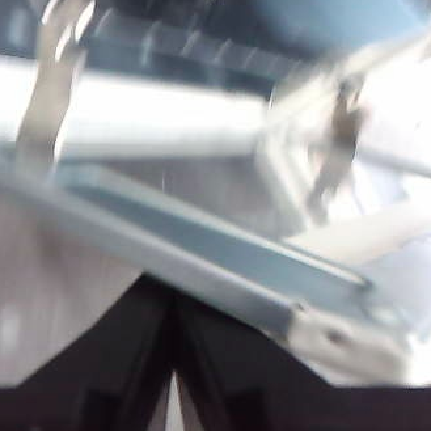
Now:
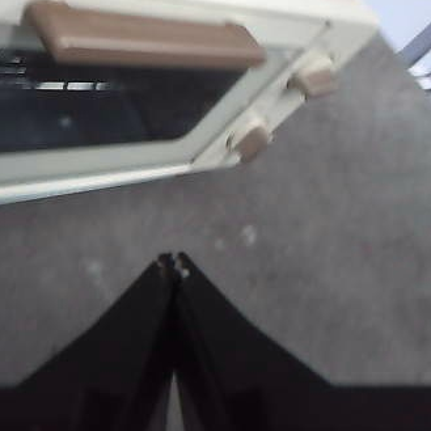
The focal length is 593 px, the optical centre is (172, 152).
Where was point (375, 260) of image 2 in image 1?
hidden
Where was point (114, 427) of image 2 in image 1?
on the gripper
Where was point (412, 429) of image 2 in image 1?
on the gripper
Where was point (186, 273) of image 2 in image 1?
on the gripper
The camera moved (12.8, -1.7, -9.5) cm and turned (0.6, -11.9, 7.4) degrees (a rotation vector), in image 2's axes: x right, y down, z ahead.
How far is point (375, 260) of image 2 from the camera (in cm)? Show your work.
Match in image 1: hidden, so can't triangulate
Depth by eye ≈ 61.4 cm
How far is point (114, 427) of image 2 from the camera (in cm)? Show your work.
Match in image 1: it moves with the camera, so can't triangulate
Depth by eye ≈ 7.0 cm
